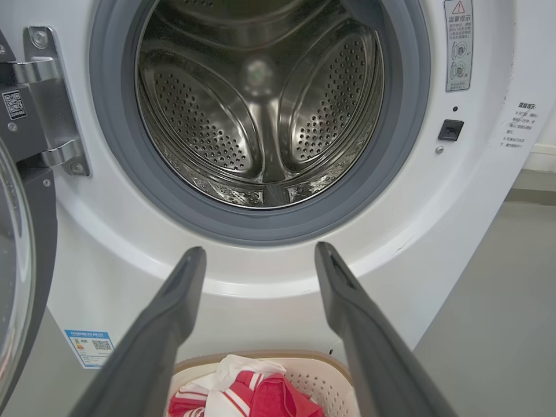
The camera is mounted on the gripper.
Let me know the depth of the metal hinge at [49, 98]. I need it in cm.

22.3 centimetres.

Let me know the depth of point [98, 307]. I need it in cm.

37.4 centimetres.

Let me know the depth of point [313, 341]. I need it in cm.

45.1 centimetres.

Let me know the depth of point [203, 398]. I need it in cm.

38.4 centimetres.

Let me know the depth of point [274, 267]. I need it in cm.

37.7 centimetres.

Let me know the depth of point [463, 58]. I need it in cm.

25.1 centimetres.

